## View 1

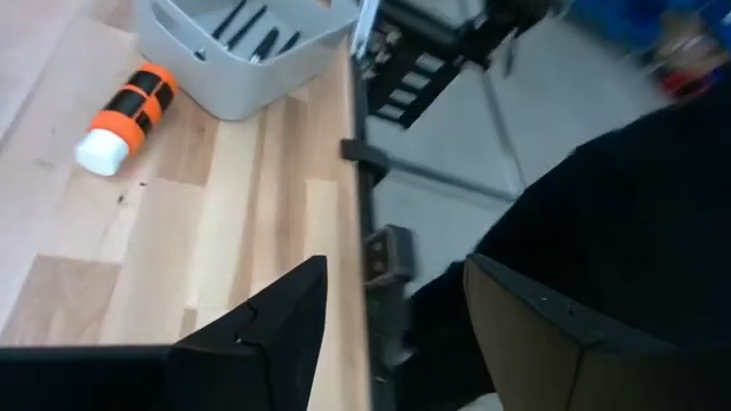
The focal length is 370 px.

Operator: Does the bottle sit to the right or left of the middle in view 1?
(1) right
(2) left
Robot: 2
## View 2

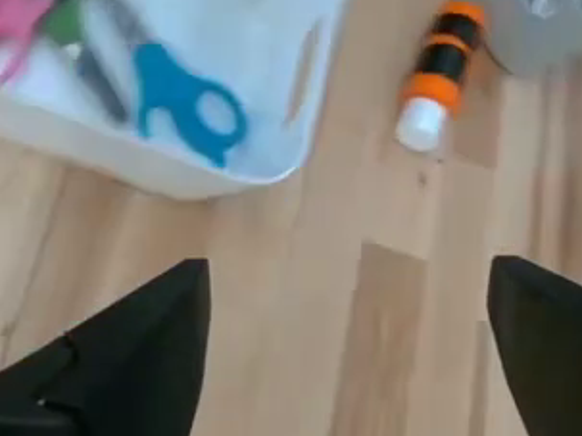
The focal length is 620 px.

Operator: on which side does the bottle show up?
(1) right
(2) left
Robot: 1
